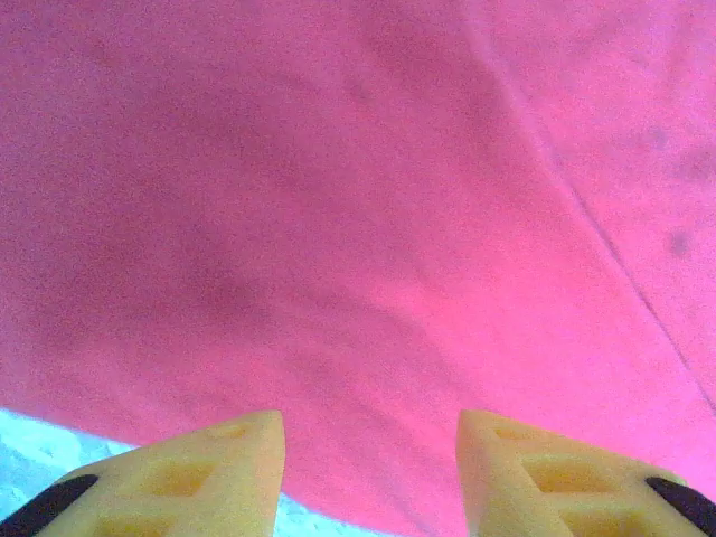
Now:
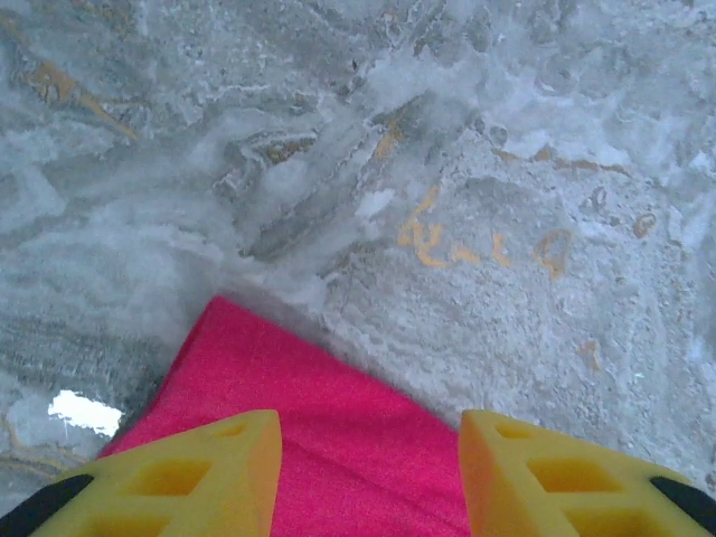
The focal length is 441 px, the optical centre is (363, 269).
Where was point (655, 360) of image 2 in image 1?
out of view
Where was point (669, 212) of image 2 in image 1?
out of view
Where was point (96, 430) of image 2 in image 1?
out of view
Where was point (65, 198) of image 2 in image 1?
out of view
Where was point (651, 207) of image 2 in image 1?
out of view
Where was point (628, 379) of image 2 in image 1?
out of view
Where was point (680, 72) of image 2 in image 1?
out of view
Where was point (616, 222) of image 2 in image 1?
out of view
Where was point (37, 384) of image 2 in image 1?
out of view
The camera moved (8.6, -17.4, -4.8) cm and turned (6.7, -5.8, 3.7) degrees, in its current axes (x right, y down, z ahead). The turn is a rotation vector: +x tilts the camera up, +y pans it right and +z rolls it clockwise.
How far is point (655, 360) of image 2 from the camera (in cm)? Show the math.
Match in image 1: out of view, so can't triangulate
Depth by eye ≈ 16.1 cm
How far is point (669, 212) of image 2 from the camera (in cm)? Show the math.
Match in image 1: out of view, so can't triangulate
Depth by eye ≈ 14.5 cm
